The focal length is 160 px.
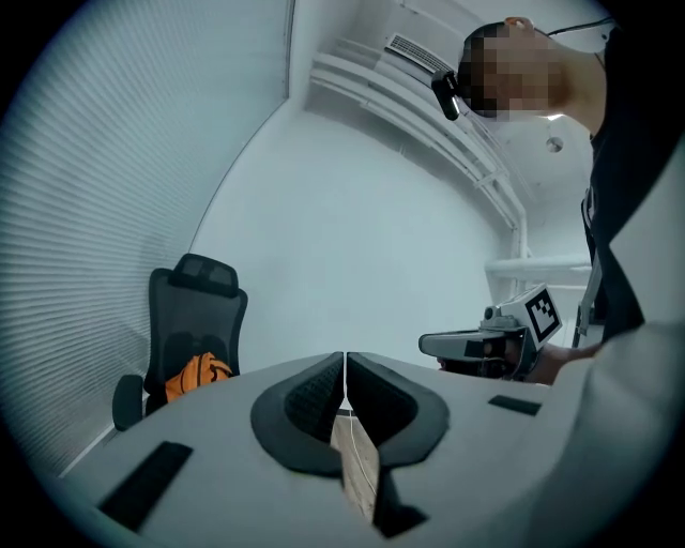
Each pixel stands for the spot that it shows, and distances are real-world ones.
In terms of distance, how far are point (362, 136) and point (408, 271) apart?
139.3cm

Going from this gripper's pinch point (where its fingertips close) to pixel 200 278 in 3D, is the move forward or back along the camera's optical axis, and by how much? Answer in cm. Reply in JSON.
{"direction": "forward", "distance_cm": 54.3}

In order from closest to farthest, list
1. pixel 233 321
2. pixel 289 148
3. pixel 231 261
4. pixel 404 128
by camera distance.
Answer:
pixel 233 321
pixel 231 261
pixel 289 148
pixel 404 128

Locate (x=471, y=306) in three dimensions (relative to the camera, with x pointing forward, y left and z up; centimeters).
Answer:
(156.1, -147.6, -38.9)

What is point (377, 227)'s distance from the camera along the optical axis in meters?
1.239

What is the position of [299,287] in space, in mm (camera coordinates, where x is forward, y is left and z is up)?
(1010, 283, -92)

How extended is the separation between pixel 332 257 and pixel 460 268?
1.423 meters

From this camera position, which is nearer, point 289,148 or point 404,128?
point 289,148

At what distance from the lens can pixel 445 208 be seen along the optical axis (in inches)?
60.90

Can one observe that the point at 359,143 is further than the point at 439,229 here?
No

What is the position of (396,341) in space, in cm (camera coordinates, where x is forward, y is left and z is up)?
(120.1, -42.5, -55.3)

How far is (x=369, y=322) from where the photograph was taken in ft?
3.739

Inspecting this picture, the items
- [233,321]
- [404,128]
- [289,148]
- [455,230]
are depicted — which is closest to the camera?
[233,321]

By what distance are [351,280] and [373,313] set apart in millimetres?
289

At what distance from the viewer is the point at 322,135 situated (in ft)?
3.922

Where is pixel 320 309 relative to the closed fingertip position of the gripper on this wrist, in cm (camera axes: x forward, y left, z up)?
(93.0, 15.8, -18.9)

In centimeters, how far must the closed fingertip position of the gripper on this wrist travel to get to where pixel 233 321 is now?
91.5

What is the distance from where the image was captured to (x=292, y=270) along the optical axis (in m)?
1.007

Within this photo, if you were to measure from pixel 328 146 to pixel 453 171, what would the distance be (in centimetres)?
165.4

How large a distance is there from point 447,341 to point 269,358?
105.6 cm

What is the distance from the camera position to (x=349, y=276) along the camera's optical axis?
3.683 ft

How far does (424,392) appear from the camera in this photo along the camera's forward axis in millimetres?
51

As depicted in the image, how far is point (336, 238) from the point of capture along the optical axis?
112.2cm

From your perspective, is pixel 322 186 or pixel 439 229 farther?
pixel 439 229

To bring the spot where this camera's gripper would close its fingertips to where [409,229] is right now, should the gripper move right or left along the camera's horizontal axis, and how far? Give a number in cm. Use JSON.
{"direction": "right", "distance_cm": 57.4}

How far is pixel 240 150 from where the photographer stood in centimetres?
78.3

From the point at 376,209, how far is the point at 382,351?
1.134 metres
